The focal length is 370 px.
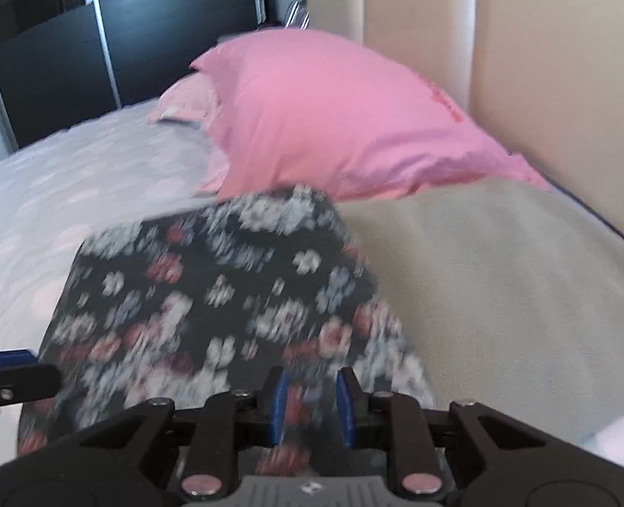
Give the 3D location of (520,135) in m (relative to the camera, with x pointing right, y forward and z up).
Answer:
(0.321, 0.497, 0.192)

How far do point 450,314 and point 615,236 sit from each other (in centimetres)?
21.3

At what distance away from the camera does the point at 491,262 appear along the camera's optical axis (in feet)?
0.821

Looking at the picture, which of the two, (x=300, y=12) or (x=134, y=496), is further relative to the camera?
(x=300, y=12)

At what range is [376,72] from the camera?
1.596ft

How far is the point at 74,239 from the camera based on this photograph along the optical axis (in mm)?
454

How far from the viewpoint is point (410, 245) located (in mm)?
267

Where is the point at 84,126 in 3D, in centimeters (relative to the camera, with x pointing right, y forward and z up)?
(-70.8, 96.4, 41.4)

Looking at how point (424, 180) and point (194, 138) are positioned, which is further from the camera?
point (194, 138)

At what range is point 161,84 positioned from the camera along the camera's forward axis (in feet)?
5.569

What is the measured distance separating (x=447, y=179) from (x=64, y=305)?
0.416 m

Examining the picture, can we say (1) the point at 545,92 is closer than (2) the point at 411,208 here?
No

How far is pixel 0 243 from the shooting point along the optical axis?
0.484m

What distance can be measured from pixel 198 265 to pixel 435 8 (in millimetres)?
639

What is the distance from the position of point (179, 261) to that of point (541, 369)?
0.794 feet

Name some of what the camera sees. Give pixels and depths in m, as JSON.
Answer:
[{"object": "grey blanket", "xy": [510, 300], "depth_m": 0.226}, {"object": "pink pillow", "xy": [345, 119], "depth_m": 0.426}]

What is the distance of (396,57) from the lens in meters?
0.734

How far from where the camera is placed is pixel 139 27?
1.495 metres
